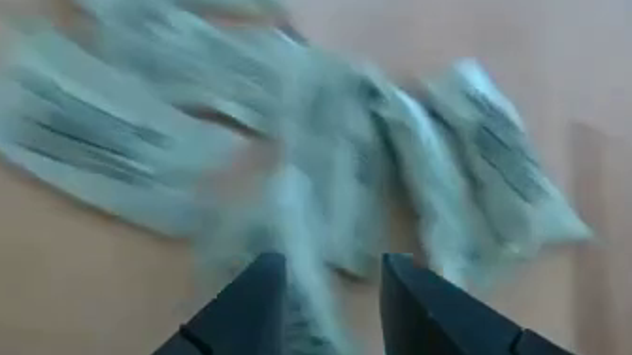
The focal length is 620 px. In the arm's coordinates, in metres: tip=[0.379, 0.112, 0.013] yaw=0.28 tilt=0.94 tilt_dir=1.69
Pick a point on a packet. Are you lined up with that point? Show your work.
Packet: pixel (72, 119)
Spot straight below the gripper: (335, 307)
Offset right in the image: about -0.055 m
Offset up in the image: about 0.039 m
Image right, in the arm's axes = (cos(yaw), sin(yaw)) = (cos(0.28), sin(0.28)) = (0.961, 0.276)
Image up, in the arm's axes = (-sin(yaw), cos(yaw)) = (-0.276, 0.961)
Move = offset right * image right + offset up * image up = -0.055 * (0.961, 0.276) + 0.039 * (-0.276, 0.961) = (-0.064, 0.022) m
Target = tip + move = (0.379, 0.112) + (-0.064, 0.022) = (0.315, 0.134) m
Distance to move = sqrt((-0.064)^2 + 0.022^2) = 0.068 m
Lined up (within 0.02 m)? 0.068 >= 0.02, so no
